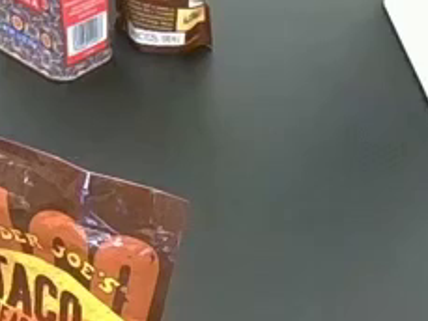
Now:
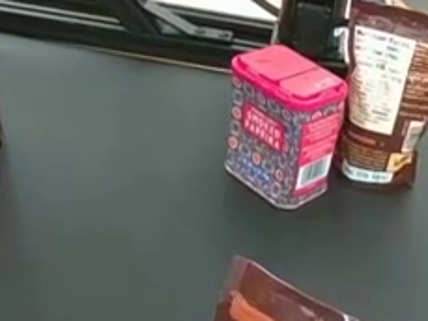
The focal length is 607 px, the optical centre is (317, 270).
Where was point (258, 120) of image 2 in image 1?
out of view
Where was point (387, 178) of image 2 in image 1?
[180, 40]
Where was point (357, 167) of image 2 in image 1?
[144, 28]
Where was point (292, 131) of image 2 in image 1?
out of view
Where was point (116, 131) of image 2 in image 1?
out of view
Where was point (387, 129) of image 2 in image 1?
out of view
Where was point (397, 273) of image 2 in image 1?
[194, 140]
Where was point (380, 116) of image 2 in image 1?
out of view
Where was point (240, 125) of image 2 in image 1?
out of view
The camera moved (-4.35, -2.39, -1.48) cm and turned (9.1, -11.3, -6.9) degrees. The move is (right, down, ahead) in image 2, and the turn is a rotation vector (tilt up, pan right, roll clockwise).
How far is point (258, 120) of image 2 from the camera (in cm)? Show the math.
Same point in image 1: out of view, so can't triangulate
Depth by eye ≈ 37.9 cm
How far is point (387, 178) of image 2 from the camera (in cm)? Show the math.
Same point in image 1: (180, 40)
Lens distortion: small
Corrected for the turn = (180, 40) rotated by (-9.1, 11.3, 6.9) degrees = (326, 142)
Parallax in x = 326 − 387 = -61 px
Pixels from centre = 326 − 317 = 9 px
Depth = (focal length × move right − pixels from centre × move ahead) ÷ parallax = (607 × (-4.35) − 9 × (-1.48)) ÷ (-61) = (-2640.45 − (-13.32)) ÷ (-61) = -2627.13 ÷ (-61) = 43.1 cm
